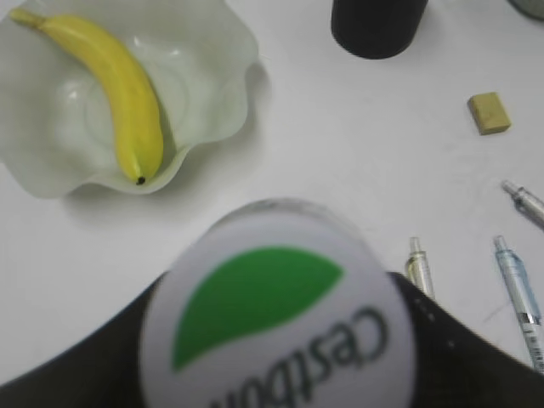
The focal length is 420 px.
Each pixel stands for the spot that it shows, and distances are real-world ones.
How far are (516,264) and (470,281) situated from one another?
0.03 meters

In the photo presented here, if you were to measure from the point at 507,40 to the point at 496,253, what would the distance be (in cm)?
19.2

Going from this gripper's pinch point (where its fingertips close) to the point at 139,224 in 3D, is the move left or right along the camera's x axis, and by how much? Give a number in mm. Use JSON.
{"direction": "left", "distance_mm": 101}

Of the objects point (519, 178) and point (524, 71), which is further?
point (524, 71)

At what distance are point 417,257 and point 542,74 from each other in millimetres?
197

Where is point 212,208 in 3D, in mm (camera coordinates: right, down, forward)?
(-45, 16, 314)

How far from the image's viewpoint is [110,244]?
30.6cm

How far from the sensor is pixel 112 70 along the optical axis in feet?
1.03

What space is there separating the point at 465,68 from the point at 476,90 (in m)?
0.02

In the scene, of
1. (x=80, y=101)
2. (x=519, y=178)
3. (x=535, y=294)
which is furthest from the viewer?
(x=80, y=101)

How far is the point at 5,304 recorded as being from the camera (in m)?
0.29

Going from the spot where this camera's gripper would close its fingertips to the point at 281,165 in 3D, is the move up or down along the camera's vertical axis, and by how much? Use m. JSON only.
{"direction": "up", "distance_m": 0.049}

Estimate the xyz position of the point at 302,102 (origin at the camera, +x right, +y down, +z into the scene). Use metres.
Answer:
(0.025, -0.071, 0.346)

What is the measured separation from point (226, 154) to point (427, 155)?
0.514 feet

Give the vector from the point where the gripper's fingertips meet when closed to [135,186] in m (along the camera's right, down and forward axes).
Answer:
(-0.090, -0.033, 0.149)

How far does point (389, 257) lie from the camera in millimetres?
296

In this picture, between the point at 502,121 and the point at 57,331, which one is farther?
the point at 502,121

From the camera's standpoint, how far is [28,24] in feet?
1.04

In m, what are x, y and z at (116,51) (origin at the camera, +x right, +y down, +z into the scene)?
(-0.118, -0.103, 0.317)

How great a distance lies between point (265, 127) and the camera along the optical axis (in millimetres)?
338

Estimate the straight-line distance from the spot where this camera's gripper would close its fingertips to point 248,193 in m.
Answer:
0.20

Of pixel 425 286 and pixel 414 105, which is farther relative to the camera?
pixel 414 105

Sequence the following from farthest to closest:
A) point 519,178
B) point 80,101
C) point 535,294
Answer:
point 80,101 > point 519,178 > point 535,294

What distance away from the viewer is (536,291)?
28.3cm

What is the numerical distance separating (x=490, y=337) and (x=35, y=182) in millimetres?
314

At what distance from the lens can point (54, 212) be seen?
0.32 m

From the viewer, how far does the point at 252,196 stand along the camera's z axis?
31.7 cm
